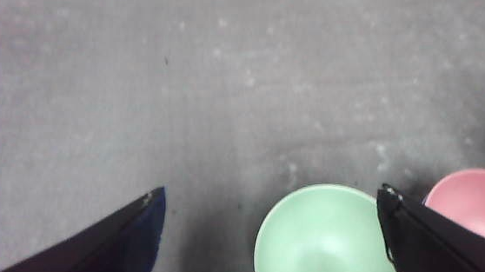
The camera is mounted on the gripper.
Prompt: The green bowl at <327, 256>, left or right of the fingertips, and how much? (in cm)
Response: 6 right

Prompt: tell me up or down in the wrist image to point at the green bowl at <327, 256>
Response: down

Prompt: The green bowl at <327, 256>: how far in front of the fingers, along the direction the hand points? (in cm) Leave out the unit.
Response: 23

